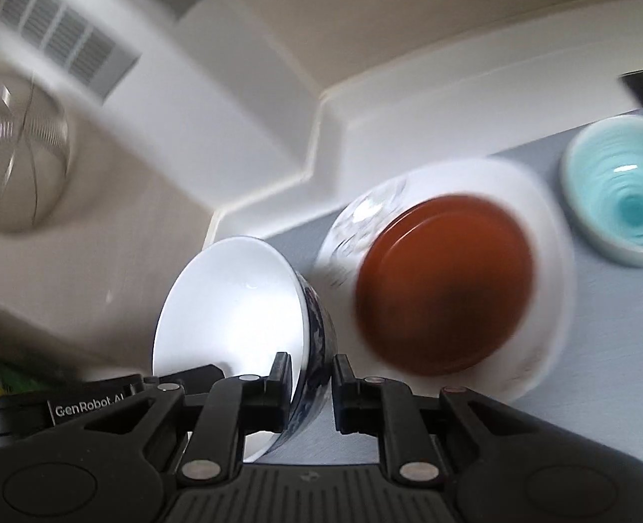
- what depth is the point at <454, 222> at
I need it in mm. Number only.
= 292
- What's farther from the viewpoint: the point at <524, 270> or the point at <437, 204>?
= point at <437, 204>
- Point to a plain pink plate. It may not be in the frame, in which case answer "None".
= None
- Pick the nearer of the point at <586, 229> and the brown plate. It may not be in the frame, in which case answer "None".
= point at <586, 229>
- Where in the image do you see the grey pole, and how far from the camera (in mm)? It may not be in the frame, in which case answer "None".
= None
